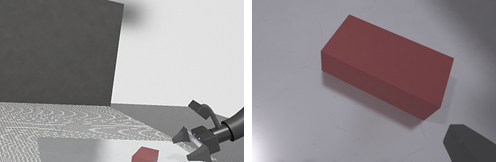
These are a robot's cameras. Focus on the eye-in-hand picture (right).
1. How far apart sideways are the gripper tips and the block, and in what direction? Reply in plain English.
Around 3.8 cm right.
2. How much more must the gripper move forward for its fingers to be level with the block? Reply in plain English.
Roughly 7.4 cm.
